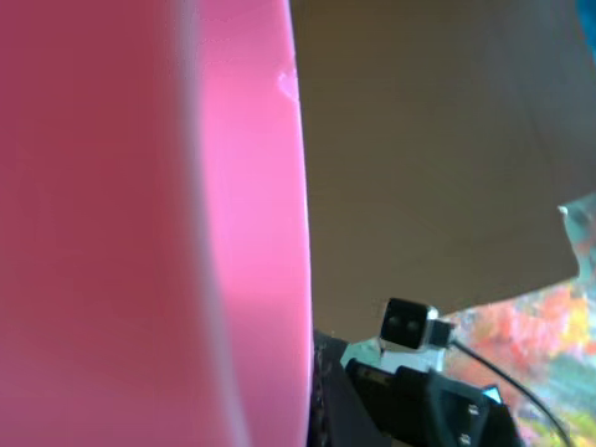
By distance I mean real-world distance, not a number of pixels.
### Distance from the point at (430, 144) to the point at (508, 325)?
150.6 cm.

### How far away does the point at (420, 361) sit from the point where this was shot?
34.8 cm.

### What's the camera's distance to the point at (508, 325)?
188.9 cm.

